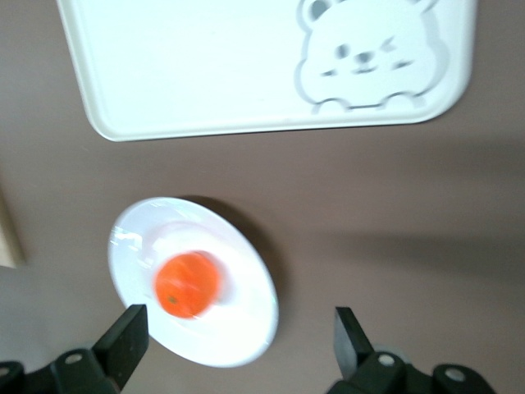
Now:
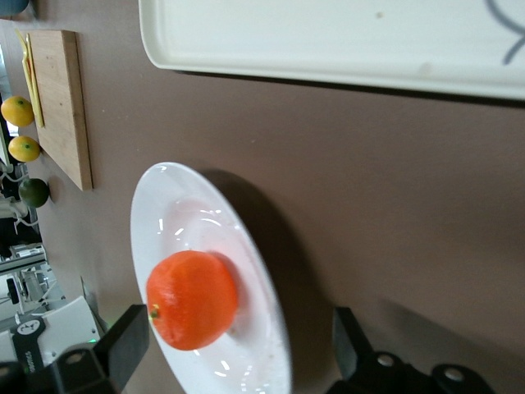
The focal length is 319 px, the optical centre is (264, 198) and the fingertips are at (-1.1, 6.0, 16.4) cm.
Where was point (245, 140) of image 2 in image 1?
[198, 173]
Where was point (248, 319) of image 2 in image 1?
[230, 285]
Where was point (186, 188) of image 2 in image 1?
[165, 211]
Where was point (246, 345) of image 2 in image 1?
[233, 301]
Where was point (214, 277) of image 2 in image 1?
[202, 263]
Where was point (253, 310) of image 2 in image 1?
[231, 276]
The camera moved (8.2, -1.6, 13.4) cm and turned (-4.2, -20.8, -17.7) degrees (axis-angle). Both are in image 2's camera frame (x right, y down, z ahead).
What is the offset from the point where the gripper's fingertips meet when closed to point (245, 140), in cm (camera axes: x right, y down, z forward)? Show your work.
In image 1: (198, 173)
Lens distortion: small
Corrected for the turn = (198, 173) rotated by (4.2, 20.8, 17.7) degrees = (328, 148)
Disparity in x = 328 - 245 = 83 px
Pixels from centre = 328 - 264 = 64 px
Depth = (focal length × move right - pixels from centre × move ahead) / disparity = (319 × 8.2 - 64 × 13.4) / 83 = (2615.8 - 857.6) / 83 = 1758.2 / 83 = 21.2 cm
Right of the camera = (x - centre x) × depth / focal length = (245 - 264) × 21.2 / 319 = -1.3 cm
Down from the camera = (y - centre y) × depth / focal length = (140 - 198) × 21.2 / 319 = -3.9 cm
Offset = (right, down, depth) - fingertips = (-1.3, -3.9, 21.2) - (-1.1, 6.0, 16.4) = (-0.2, -9.9, 4.8) cm
Between the fingers? no
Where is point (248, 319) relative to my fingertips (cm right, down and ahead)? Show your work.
In image 1: (230, 285)
Lens distortion: small
Corrected for the turn = (230, 285) rotated by (4.2, 20.8, 17.7) degrees = (324, 265)
Disparity in x = 324 - 248 = 76 px
Pixels from centre = 324 - 264 = 60 px
Depth = (focal length × move right - pixels from centre × move ahead) / disparity = (319 × 8.2 - 60 × 13.4) / 76 = (2615.8 - 804) / 76 = 1811.8 / 76 = 23.8 cm
Right of the camera = (x - centre x) × depth / focal length = (248 - 264) × 23.8 / 319 = -1.2 cm
Down from the camera = (y - centre y) × depth / focal length = (319 - 198) × 23.8 / 319 = 9.0 cm
Offset = (right, down, depth) - fingertips = (-1.2, 9.0, 23.8) - (-1.1, 6.0, 16.4) = (-0.1, 3.0, 7.4) cm
Between the fingers? no
